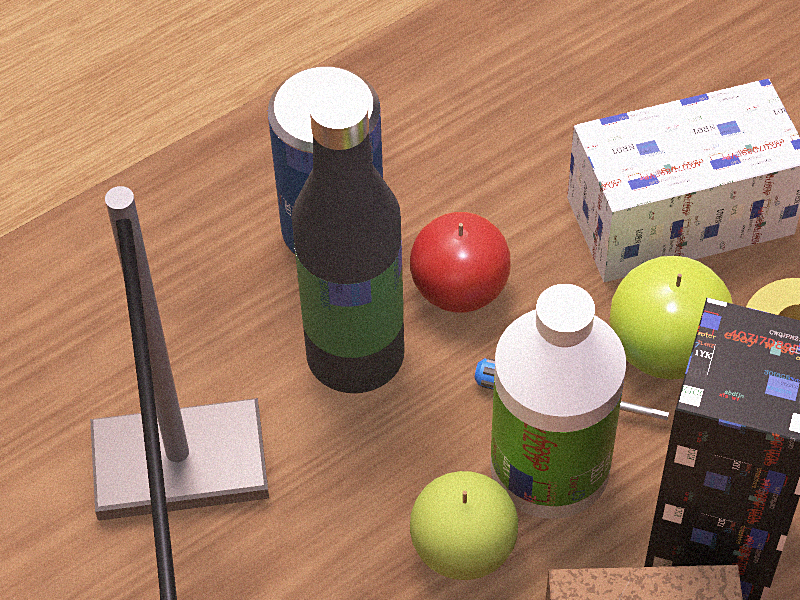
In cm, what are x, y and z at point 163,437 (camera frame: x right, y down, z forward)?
(-13.4, 7.8, 108.0)

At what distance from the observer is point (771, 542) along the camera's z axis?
984mm

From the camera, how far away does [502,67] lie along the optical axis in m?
1.285

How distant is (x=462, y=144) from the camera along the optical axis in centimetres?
124.8

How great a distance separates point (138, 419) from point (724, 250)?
0.379 meters

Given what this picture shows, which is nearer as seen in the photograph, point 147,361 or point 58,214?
point 147,361

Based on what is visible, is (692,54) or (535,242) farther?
(692,54)

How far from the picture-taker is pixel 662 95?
4.163ft

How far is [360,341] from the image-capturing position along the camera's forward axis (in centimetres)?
109.5

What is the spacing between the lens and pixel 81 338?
3.829 ft

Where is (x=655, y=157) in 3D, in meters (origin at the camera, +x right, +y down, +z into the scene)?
(0.154, -0.086, 1.145)

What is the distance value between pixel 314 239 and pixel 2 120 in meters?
1.335

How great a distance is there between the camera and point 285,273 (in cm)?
119.2

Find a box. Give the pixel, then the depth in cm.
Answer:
(686, 178), 113.5 cm

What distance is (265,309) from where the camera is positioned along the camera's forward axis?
1177 mm

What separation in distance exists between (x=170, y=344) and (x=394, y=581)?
21.1 cm

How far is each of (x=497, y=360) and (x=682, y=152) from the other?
21.4cm

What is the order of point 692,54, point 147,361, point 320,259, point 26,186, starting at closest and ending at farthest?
point 147,361
point 320,259
point 692,54
point 26,186
